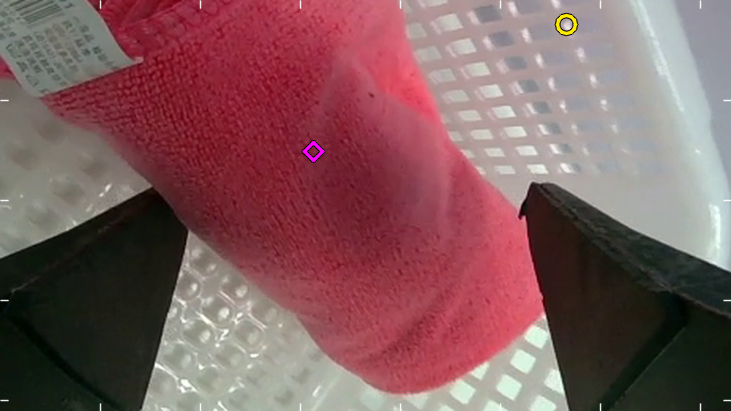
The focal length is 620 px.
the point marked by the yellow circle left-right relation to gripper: right
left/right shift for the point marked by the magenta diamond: 0.008 m left
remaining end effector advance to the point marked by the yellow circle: 0.059 m
